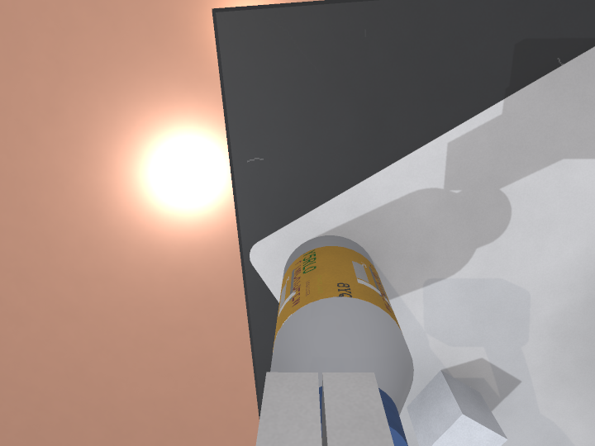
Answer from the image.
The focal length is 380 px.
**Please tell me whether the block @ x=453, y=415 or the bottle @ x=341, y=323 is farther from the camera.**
The block.

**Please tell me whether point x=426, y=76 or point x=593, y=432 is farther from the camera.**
Point x=593, y=432.

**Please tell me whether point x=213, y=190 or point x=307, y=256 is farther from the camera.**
Point x=213, y=190.

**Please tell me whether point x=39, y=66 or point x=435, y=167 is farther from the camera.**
Point x=39, y=66.

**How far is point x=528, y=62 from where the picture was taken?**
16.6 centimetres.

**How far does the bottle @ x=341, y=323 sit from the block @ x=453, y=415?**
11.6 centimetres.

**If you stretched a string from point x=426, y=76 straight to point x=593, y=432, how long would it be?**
23.4 centimetres.

